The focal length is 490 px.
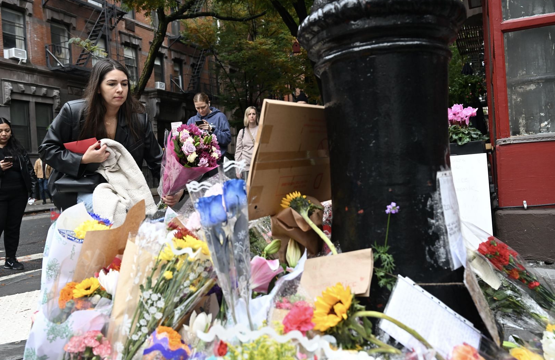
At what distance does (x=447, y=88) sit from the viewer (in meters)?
1.91

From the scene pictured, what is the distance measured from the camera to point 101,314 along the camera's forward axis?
5.66ft

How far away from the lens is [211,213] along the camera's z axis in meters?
1.39

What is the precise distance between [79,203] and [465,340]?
5.46 ft

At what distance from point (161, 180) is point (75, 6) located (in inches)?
897

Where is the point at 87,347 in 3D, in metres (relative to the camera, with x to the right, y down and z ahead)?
(-0.63, 0.56, 1.65)

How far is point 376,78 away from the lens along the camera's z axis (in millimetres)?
1730

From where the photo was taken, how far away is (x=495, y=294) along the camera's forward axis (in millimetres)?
2040

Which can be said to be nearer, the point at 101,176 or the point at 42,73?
the point at 101,176

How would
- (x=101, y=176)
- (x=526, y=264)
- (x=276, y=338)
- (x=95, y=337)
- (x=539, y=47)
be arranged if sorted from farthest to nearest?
(x=539, y=47), (x=101, y=176), (x=526, y=264), (x=95, y=337), (x=276, y=338)

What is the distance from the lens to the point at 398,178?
1743mm

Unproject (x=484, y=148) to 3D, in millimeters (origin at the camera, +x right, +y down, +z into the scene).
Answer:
(2273, -350, 5376)

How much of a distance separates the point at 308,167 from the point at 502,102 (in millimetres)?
3823

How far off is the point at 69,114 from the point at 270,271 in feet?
6.76

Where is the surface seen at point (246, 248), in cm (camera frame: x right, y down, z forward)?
(-9, 21, 150)

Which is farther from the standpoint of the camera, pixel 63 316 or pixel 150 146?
pixel 150 146

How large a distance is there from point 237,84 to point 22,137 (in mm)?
10252

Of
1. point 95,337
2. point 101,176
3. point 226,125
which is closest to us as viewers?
point 95,337

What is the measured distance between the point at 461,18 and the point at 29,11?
884 inches

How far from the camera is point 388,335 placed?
1562 millimetres

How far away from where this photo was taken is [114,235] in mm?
2011

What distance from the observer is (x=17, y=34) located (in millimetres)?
20056
